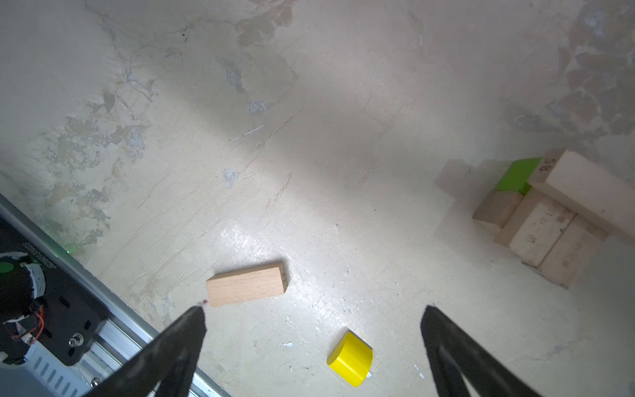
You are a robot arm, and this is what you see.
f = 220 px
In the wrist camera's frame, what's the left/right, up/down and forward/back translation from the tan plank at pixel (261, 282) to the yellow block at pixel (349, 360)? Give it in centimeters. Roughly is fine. 8 cm right, 6 cm down, 1 cm back
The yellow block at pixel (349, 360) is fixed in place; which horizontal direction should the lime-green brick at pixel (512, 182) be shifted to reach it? left
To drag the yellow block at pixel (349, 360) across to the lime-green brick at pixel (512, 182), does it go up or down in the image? up
